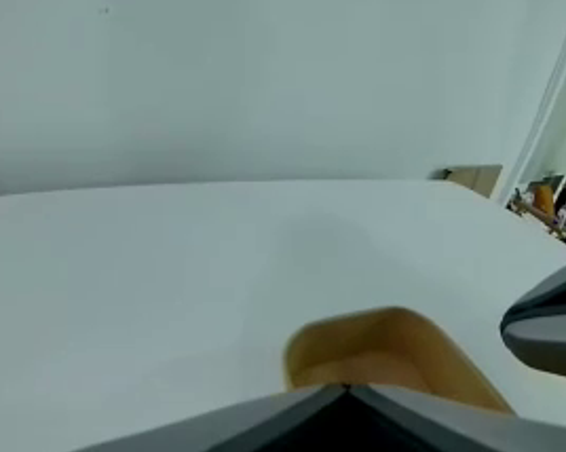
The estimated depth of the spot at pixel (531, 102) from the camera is 1061 millimeters.
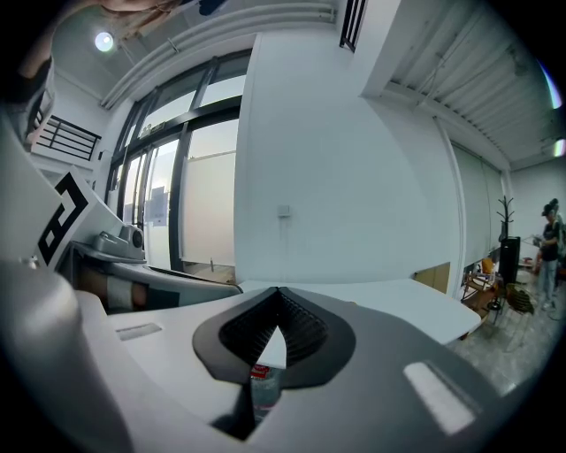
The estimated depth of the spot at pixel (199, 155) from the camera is 1349 millimeters.
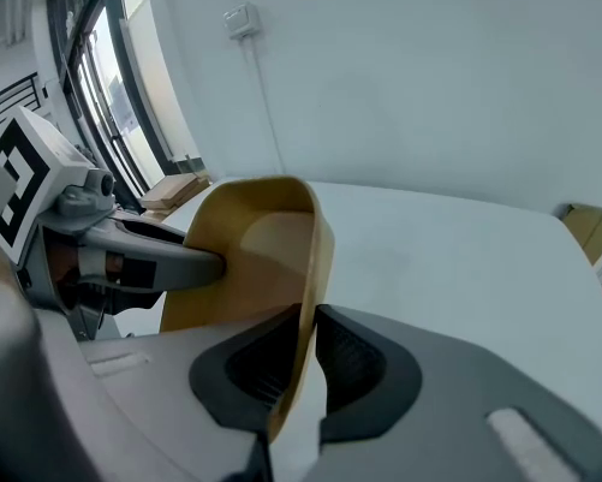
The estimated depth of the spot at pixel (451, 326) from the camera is 187 millimeters.
